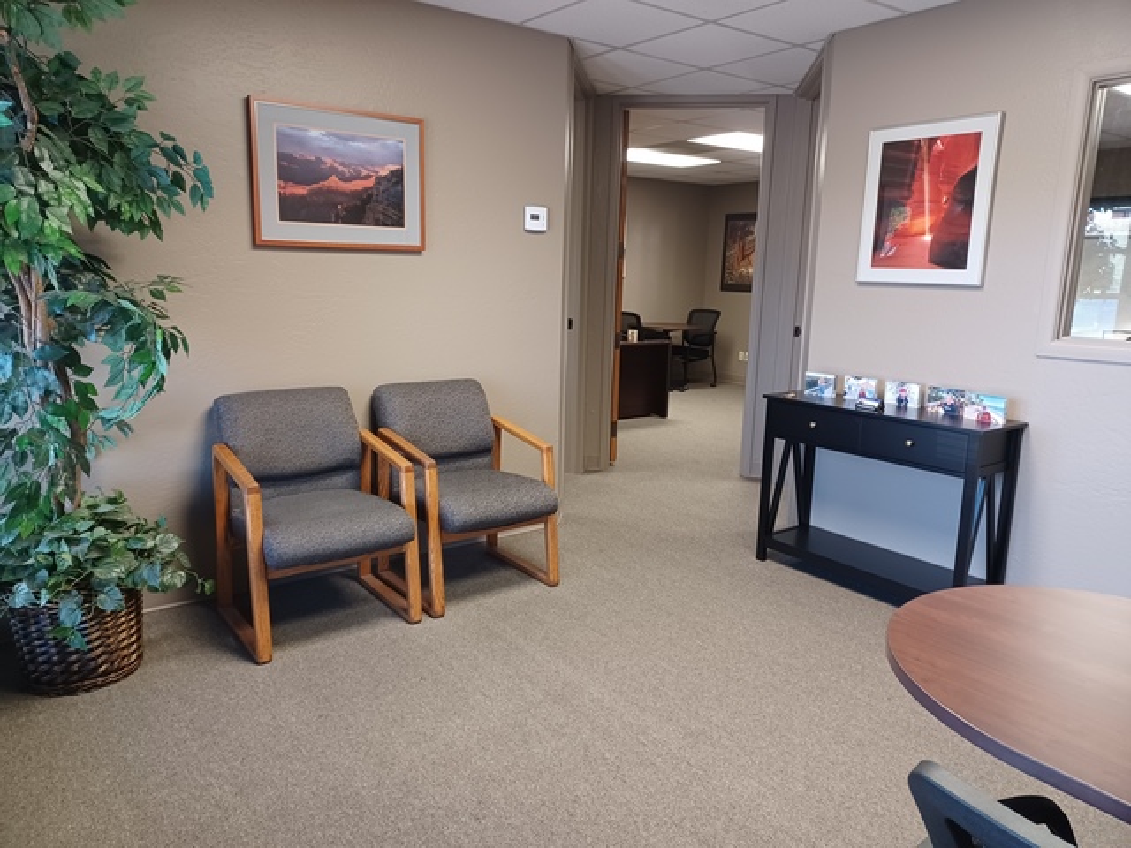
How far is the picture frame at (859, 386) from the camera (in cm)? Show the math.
Edges: (843, 388), (877, 388)
True size ≈ 15.0 cm
Size in pixels = 877 - 843 = 34 px
Focal length ≈ 820 px
Distance from the camera = focal length · true size / size in pixels = 820 · 15.0 / 34 = 361.8 cm
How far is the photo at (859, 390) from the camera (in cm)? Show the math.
Edges: (843, 388), (877, 388)
True size ≈ 15.0 cm
Size in pixels = 877 - 843 = 34 px
Distance from the camera = focal length · true size / size in pixels = 820 · 15.0 / 34 = 361.8 cm
